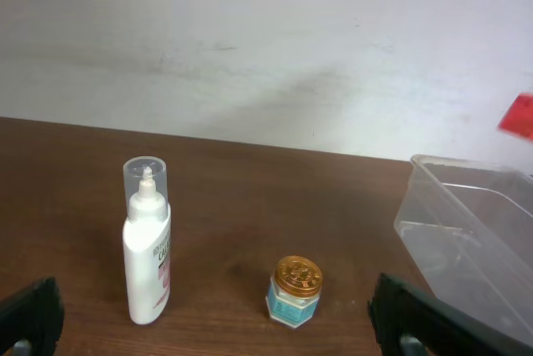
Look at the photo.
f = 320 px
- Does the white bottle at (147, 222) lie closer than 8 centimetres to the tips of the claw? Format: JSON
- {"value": false}
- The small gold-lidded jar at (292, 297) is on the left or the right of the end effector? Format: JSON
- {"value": "right"}
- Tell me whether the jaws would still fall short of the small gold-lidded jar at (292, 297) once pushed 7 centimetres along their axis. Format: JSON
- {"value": true}
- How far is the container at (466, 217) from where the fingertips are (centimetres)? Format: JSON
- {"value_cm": 30.5}
